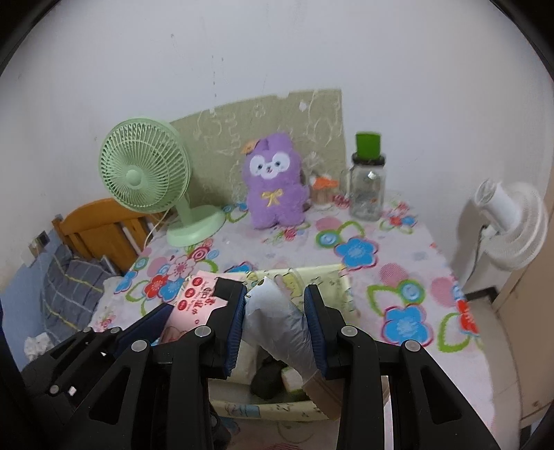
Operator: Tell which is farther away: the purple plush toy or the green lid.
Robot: The purple plush toy.
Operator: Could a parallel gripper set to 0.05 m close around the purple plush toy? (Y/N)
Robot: N.
